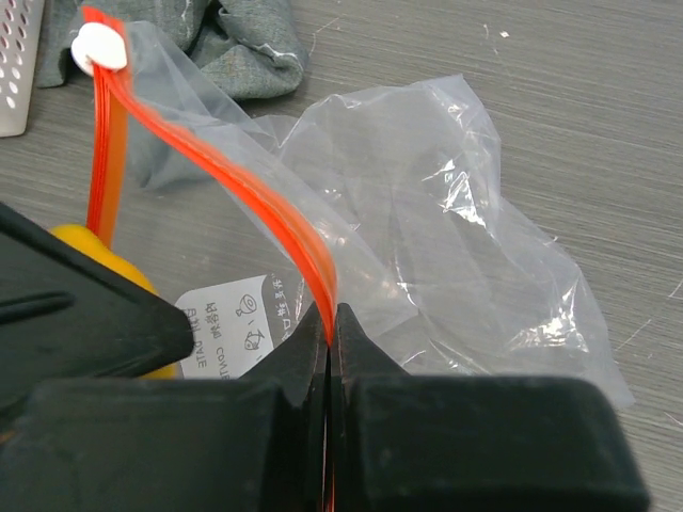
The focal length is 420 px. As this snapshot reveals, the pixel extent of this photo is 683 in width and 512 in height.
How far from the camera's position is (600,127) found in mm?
345

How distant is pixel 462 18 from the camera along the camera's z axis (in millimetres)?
390

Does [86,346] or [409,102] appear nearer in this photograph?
[86,346]

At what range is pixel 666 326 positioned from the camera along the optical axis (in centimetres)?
28.2

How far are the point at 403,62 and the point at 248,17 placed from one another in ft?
0.454

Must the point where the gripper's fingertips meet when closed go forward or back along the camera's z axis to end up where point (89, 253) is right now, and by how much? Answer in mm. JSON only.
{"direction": "back", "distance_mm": 27}

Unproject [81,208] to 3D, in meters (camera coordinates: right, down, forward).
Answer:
(-0.189, -0.039, 0.308)

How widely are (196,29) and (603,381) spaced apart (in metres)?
0.392

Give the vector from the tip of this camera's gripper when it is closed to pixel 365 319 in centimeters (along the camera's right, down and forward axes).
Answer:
(2.2, 2.1, 12.7)

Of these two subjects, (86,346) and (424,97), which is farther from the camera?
(424,97)

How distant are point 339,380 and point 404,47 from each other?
1.209 feet

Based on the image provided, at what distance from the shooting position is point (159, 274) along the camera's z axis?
29.0 centimetres

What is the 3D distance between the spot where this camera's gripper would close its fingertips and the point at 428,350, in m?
0.143

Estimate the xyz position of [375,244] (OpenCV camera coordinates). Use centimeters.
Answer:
(2.8, -1.1, 29.9)

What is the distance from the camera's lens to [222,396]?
3.4 cm

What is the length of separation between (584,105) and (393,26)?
0.182 meters

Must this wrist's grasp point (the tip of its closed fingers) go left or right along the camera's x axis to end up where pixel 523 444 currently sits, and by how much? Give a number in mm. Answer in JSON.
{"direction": "right", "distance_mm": 16}

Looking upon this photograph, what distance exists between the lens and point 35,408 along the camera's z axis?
34 mm

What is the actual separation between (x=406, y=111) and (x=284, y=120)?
0.326 ft

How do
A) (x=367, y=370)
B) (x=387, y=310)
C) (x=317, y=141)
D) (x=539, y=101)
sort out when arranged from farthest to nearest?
(x=539, y=101)
(x=317, y=141)
(x=387, y=310)
(x=367, y=370)

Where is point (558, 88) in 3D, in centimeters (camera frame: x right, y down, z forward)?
(19.3, -15.0, 36.0)

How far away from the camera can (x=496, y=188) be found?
1.038 feet

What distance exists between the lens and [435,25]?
0.386 meters

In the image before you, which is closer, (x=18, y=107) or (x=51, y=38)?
(x=18, y=107)

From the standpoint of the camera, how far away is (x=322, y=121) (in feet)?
1.107

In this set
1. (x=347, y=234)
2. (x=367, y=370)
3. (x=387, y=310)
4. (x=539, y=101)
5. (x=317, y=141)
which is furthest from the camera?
(x=539, y=101)

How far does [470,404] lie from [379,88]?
35.7 centimetres
